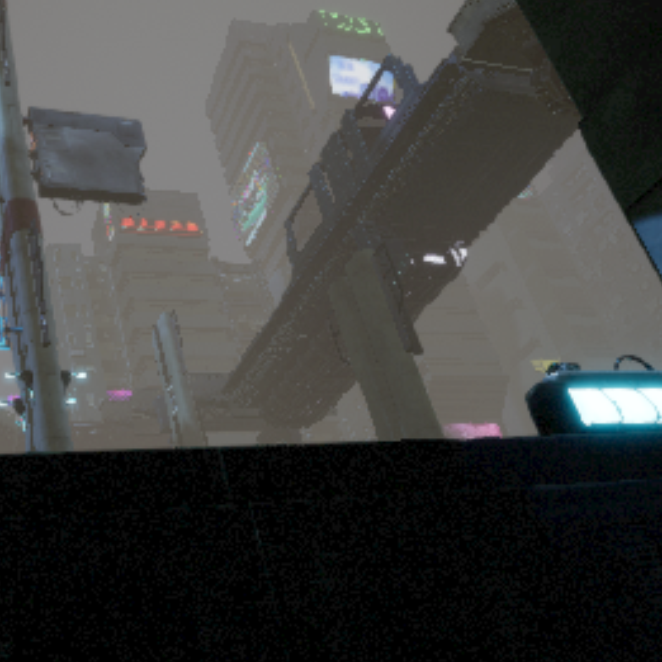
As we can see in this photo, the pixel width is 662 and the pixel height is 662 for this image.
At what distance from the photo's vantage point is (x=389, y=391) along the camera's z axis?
25052 millimetres

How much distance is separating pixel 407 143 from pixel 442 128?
128cm

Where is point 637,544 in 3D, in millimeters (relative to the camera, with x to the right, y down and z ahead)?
(1511, 1106, 4390)

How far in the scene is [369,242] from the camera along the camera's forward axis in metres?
27.4

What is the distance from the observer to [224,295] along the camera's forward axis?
76340 mm

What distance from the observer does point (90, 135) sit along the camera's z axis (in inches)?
1010

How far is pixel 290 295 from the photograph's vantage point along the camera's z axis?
32079mm

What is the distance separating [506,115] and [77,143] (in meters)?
12.8

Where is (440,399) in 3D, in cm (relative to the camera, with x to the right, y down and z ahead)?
(965, 682, 7957)

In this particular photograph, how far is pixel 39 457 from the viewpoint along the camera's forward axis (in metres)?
3.26

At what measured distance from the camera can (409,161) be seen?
27098 millimetres

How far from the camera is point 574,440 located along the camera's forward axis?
4.87m

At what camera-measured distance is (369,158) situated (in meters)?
28.7

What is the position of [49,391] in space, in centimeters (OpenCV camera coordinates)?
(-661, 141, 1817)
